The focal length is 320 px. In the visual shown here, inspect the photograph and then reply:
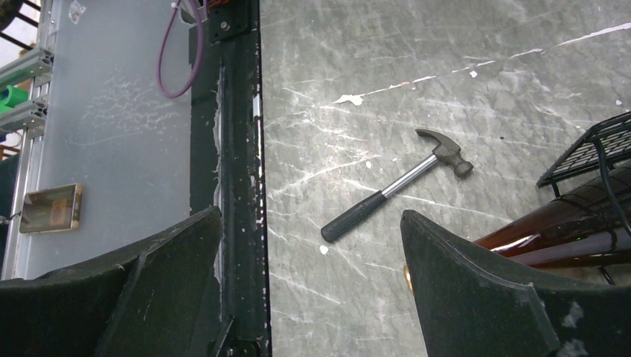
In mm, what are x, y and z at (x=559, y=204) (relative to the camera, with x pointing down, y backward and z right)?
(21, -239, 179)

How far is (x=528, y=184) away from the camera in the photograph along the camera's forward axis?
11.58 inches

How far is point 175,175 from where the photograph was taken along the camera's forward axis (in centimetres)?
46.7

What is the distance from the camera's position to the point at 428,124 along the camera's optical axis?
341 mm

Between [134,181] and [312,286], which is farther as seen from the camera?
[134,181]

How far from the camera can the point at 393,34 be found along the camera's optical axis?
377 mm

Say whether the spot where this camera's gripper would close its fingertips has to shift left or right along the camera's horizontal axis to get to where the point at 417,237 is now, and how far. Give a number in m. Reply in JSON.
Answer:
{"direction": "right", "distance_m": 0.042}

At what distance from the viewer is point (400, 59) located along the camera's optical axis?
367 mm

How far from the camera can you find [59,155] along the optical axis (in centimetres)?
60.1

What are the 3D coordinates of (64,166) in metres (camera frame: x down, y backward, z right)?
(-0.020, -0.588, -0.473)

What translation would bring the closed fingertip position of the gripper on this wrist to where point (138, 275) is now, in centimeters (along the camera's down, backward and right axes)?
(0.7, 6.5, -4.2)

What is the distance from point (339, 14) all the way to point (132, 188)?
0.40 meters

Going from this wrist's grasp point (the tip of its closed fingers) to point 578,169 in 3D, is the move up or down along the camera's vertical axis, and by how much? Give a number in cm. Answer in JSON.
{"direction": "up", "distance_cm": 2.5}

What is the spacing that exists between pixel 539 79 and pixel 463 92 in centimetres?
6.8

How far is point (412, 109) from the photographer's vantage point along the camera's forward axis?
351 millimetres

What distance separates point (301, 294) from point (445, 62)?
0.980 feet

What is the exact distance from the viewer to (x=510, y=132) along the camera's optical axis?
30.8cm

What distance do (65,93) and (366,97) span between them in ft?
2.04

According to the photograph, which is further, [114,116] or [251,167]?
[114,116]

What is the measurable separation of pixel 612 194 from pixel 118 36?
2.407ft

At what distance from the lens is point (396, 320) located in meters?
0.32

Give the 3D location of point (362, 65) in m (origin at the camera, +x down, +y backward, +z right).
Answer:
(-0.134, -0.385, 0.049)

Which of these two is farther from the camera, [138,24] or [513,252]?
[138,24]

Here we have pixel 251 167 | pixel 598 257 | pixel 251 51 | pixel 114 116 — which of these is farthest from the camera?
pixel 114 116

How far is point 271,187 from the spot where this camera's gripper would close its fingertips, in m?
0.26

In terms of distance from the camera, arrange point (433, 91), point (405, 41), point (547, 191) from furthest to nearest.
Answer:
point (405, 41) > point (433, 91) > point (547, 191)

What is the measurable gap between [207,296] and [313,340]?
0.489ft
